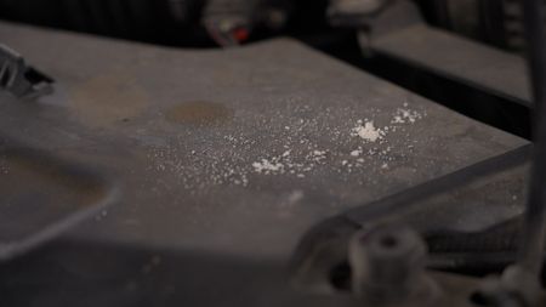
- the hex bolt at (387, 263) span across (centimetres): 1.8
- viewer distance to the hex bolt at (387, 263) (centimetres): 24.5
